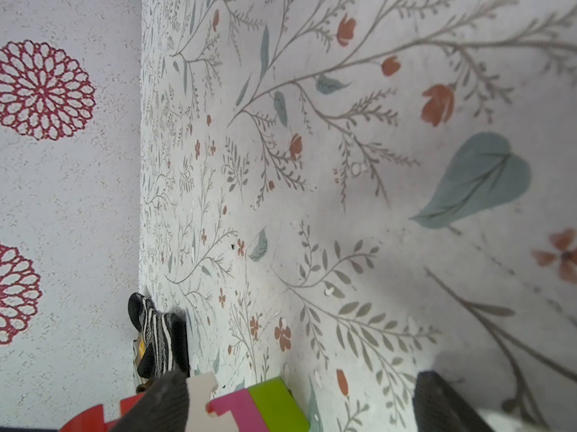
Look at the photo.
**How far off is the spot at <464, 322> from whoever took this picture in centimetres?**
8.8 cm.

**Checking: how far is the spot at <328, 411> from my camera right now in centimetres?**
14.1 cm.

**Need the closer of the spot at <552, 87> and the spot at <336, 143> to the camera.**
The spot at <552, 87>.

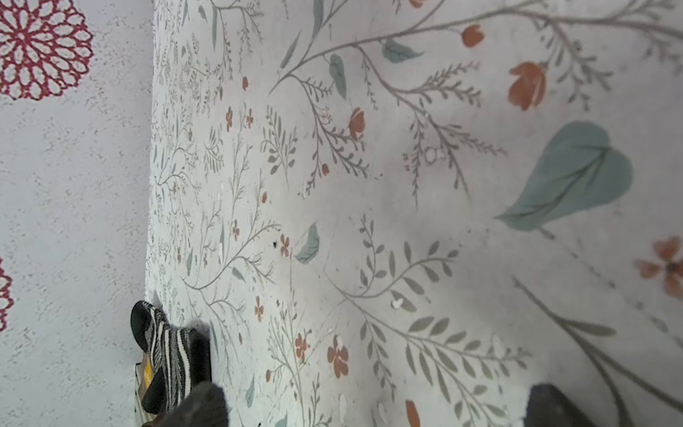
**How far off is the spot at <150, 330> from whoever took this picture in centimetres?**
57.7 cm.

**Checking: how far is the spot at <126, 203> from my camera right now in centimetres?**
72.4 cm.

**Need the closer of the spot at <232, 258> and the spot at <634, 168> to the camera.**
The spot at <634, 168>.

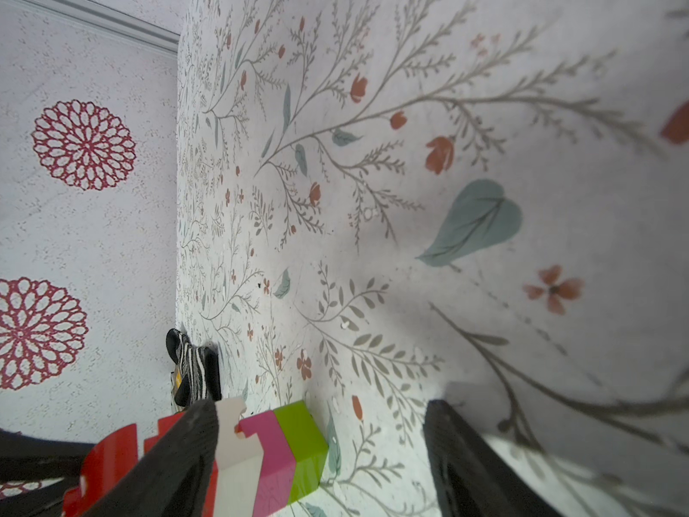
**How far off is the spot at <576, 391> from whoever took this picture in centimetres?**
7.4 cm.

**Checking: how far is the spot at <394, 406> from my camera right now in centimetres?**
11.8 cm.

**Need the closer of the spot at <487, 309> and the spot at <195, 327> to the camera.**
The spot at <487, 309>.

